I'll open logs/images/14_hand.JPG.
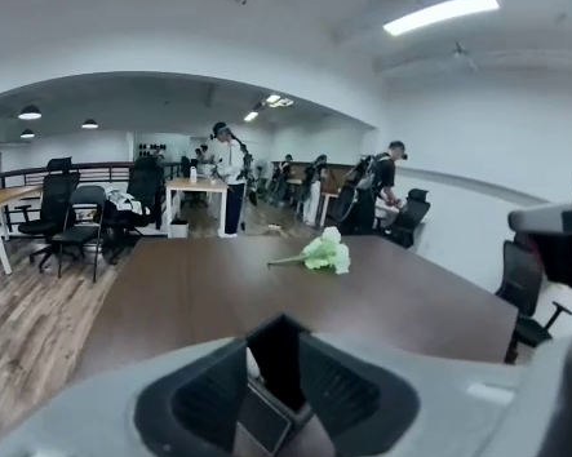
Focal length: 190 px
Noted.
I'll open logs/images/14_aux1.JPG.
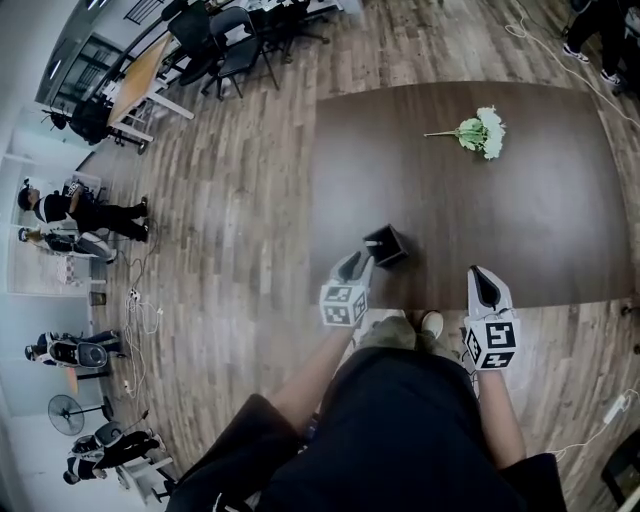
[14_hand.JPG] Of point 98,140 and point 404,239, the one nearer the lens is point 404,239.
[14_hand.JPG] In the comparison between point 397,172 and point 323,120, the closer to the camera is point 397,172.
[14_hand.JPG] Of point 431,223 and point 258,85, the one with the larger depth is point 431,223.
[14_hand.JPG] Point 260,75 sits 2.23 m from the camera.
